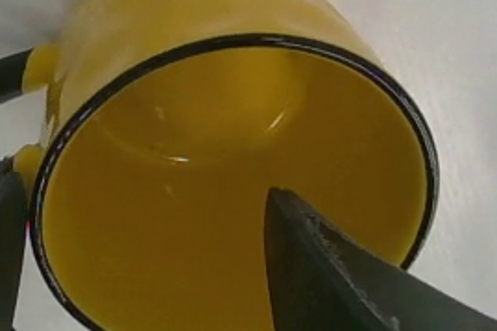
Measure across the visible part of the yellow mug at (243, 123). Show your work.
Real size ≈ 8.1 cm
Endpoints: (42, 269), (360, 39)
Size in the image = √((360 − 42)² + (269 − 39)²) = 392 px
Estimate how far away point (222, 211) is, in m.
0.22
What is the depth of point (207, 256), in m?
0.20
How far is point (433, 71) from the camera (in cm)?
24.0
